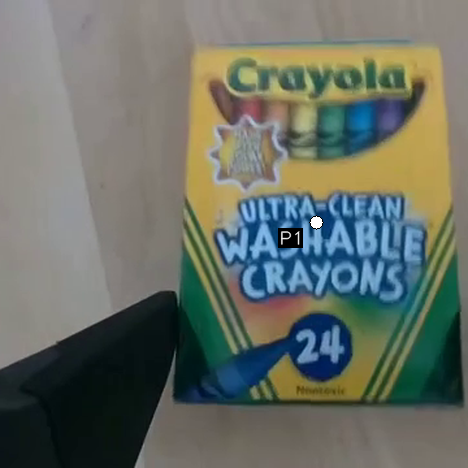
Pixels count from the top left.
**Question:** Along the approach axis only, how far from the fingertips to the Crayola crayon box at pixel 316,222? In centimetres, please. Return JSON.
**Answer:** {"answer_cm": 0.7}

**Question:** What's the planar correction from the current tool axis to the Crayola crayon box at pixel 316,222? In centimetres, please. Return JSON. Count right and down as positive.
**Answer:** {"right_cm": -0.4, "down_cm": -2.2}

